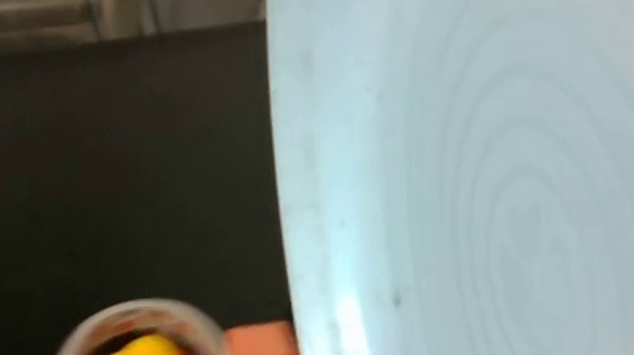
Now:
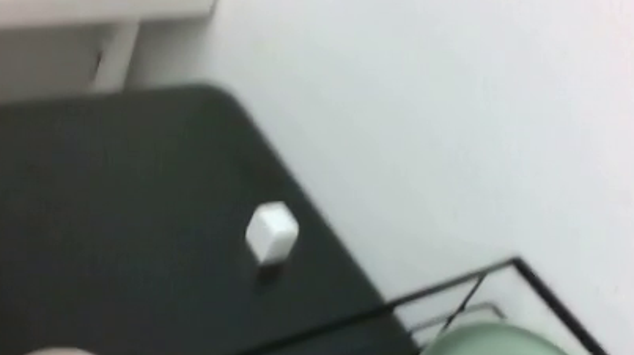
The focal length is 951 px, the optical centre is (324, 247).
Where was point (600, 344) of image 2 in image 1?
out of view
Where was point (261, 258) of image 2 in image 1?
hidden
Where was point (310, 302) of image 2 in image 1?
hidden
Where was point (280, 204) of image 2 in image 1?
hidden
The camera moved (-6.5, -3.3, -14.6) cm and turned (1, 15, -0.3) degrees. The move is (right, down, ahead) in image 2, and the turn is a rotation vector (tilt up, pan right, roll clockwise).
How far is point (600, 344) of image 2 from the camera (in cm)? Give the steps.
In image 1: out of view, so can't triangulate
Depth ≈ 73.3 cm
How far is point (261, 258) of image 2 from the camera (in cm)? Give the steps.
In image 1: hidden, so can't triangulate
Depth ≈ 81.2 cm
